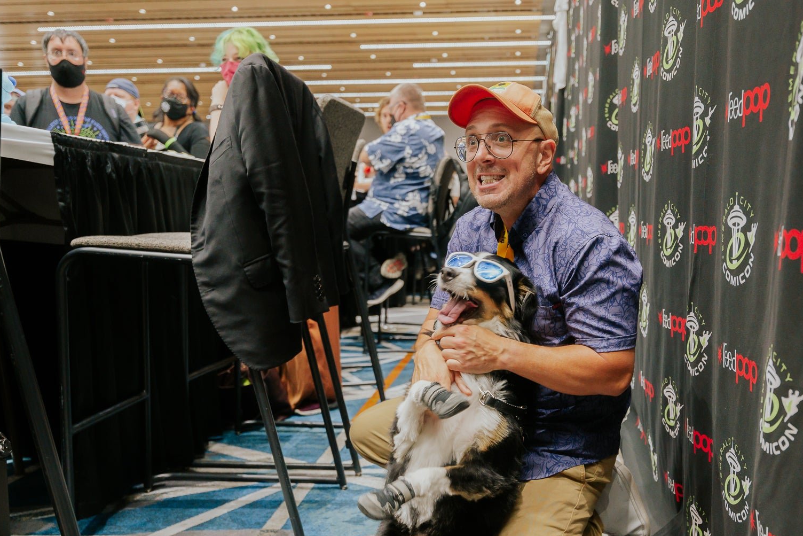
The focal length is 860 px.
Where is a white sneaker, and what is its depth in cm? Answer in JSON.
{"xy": [623, 516], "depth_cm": 208.1}
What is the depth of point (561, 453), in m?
1.923
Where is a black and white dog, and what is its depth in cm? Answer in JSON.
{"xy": [447, 473], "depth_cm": 170.3}
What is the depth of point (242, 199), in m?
1.925
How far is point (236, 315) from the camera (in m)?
1.955
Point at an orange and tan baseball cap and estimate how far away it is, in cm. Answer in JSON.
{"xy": [508, 100], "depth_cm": 182.2}
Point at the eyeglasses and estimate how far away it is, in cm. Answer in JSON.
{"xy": [491, 142], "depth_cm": 185.8}
